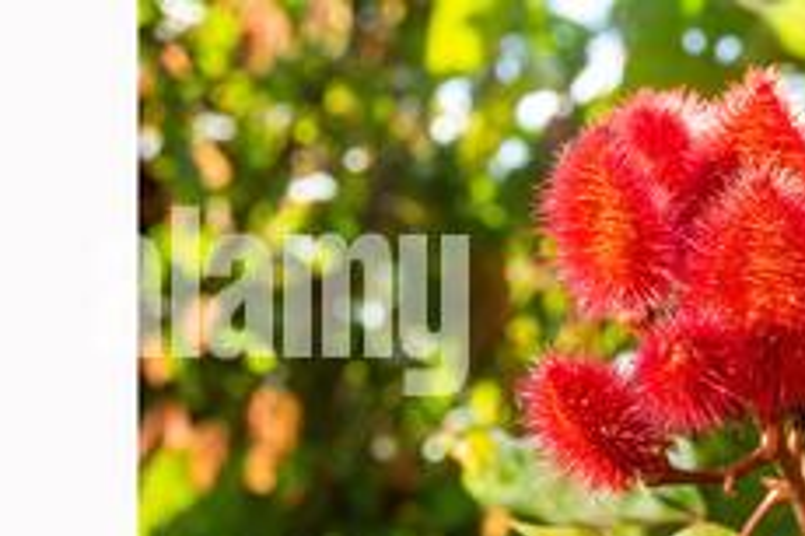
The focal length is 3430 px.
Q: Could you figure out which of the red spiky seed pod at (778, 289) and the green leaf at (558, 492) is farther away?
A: The green leaf
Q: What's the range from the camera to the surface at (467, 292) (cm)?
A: Approximately 98.2 cm
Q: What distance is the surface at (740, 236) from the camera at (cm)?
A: Approximately 58.2 cm
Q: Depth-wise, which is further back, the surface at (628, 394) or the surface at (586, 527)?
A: The surface at (586, 527)
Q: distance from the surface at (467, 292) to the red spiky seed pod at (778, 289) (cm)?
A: Approximately 40.4 cm
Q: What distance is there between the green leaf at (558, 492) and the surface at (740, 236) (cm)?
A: Approximately 15.8 cm
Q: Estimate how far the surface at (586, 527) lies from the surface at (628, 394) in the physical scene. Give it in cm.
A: Approximately 12.6 cm
